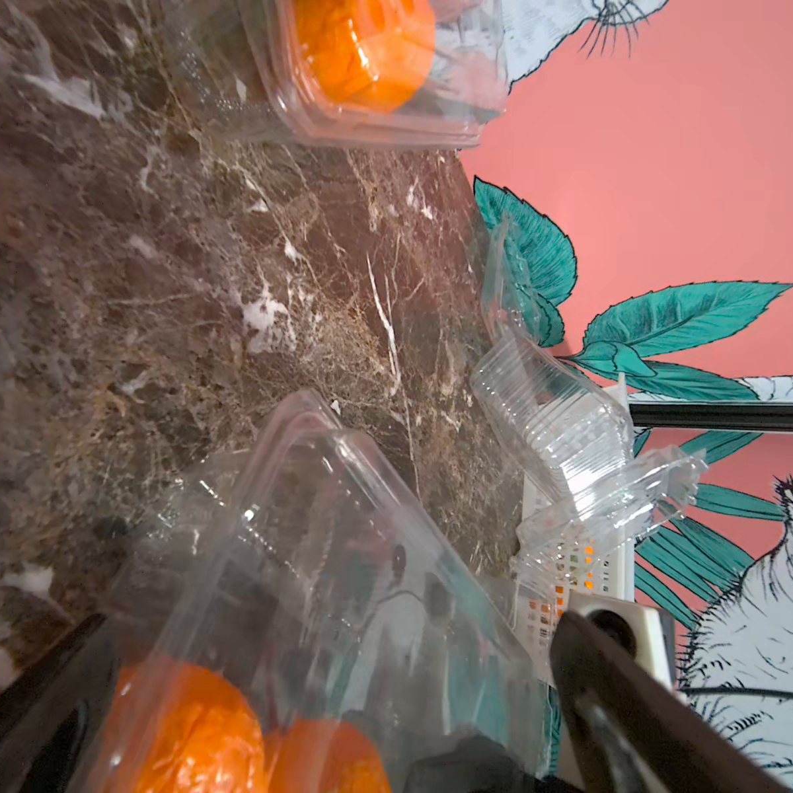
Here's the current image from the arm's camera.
How far should you strafe to line up with the orange seen at 365,42? Reply in plain English. Answer: 1.2 centimeters to the right or so.
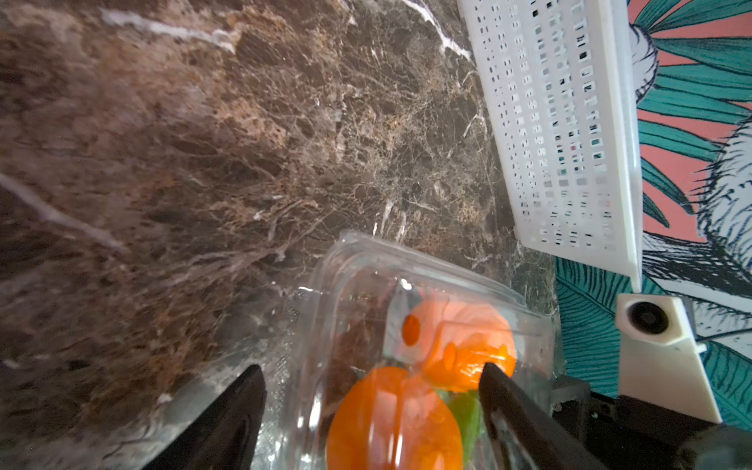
How far should you strafe to line up with the orange seen at 395,428? Reply in plain English. Answer: 1.0 centimeters to the right or so.
